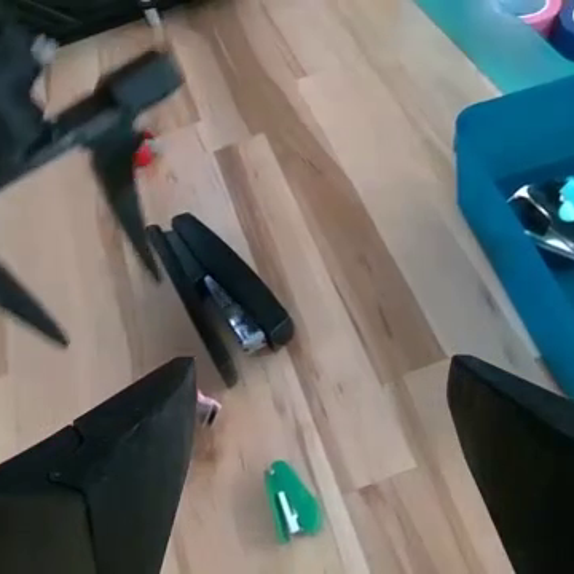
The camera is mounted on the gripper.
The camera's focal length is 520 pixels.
Tell me whether the jaws would still fall short of the black stapler near (x=214, y=278) once pushed 30 centimeters along their axis. (yes/no)
=> No.
lateral delta fingertips to the black stapler near (x=214, y=278)
Measure in cm. A rough figure will do.
=> Left by 6 centimeters.
